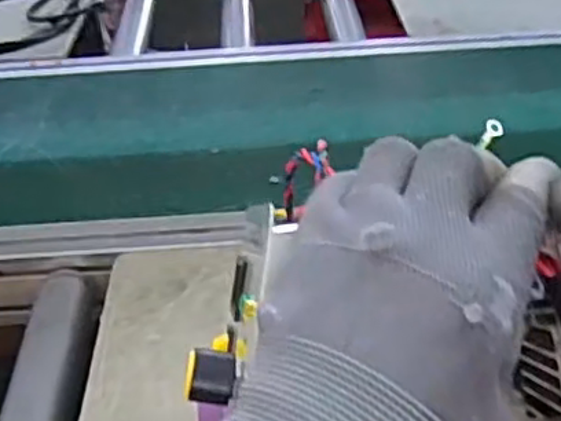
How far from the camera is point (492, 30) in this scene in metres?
1.014

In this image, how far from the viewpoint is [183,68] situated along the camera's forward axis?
3.142 feet

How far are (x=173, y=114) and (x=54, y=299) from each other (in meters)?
0.284

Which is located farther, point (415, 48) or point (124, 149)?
point (415, 48)

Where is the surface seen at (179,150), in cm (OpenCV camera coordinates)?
(-10.3, -6.1, 82.1)

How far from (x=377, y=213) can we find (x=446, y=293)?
3.4 centimetres

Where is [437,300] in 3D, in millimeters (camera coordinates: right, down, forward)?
(40, 23, 210)

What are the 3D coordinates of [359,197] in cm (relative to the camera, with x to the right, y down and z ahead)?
(2.3, -0.4, 24.1)

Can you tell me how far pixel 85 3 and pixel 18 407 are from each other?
2.276 feet

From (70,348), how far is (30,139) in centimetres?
28.8

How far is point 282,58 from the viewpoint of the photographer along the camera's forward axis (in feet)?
3.209

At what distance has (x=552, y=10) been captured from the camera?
3.437ft

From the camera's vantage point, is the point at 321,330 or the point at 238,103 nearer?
the point at 321,330

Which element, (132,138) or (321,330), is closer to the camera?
(321,330)

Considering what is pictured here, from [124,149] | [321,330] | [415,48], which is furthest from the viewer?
[415,48]

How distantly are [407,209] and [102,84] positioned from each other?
2.494ft

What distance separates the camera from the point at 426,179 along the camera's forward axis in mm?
241

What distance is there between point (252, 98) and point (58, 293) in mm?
337

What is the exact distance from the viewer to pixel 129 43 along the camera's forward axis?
3.679ft

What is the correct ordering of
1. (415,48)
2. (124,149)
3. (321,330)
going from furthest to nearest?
(415,48)
(124,149)
(321,330)

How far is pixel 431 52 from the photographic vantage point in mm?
982

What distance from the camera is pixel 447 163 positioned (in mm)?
245

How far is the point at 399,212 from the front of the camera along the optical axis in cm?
23.0
